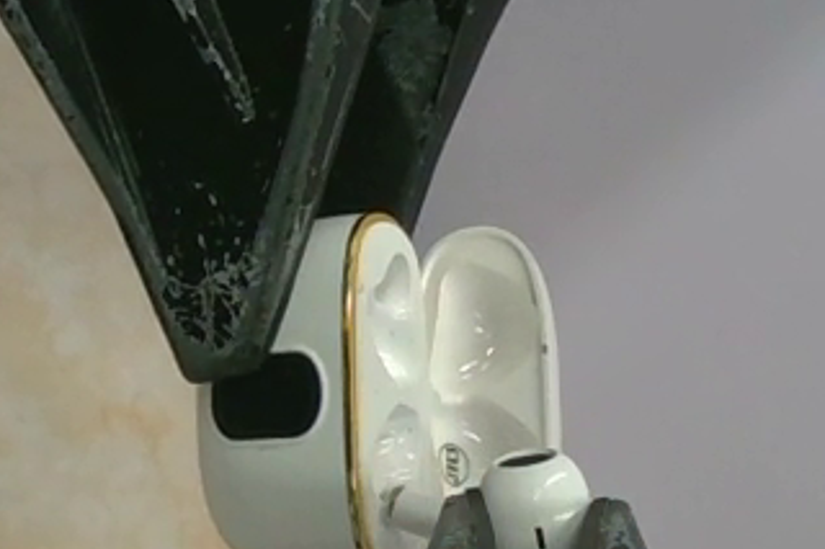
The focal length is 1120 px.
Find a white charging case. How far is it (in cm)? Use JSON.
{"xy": [400, 390], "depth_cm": 15.9}
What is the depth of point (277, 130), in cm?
15.2
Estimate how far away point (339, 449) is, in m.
0.151
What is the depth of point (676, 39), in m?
0.722
